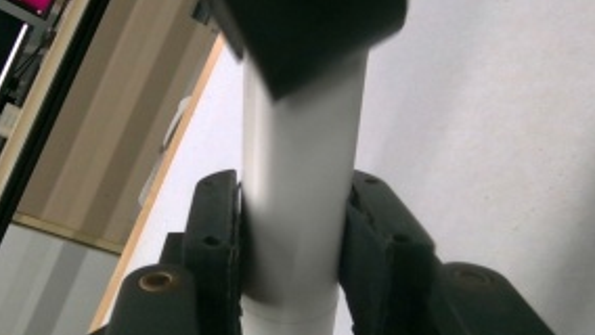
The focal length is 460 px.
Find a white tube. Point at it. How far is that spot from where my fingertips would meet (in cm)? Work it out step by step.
Where the fingertips would meet: pixel (278, 212), depth ≈ 11.4 cm
White tube: pixel (302, 126), depth ≈ 8.1 cm
Ahead = object depth − fingertip depth = 8.1 − 11.4 = -3.3 cm
Right of the fingertips ≈ 0.2 cm
Down from the fingertips ≈ -1.7 cm
Total distance = √(ahead² + right² + down²) = √((-3.3)² + 0.2² + (-1.7)²) = 3.7 cm
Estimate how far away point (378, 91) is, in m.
0.229
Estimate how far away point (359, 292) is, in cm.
8.5
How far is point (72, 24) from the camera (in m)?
1.222
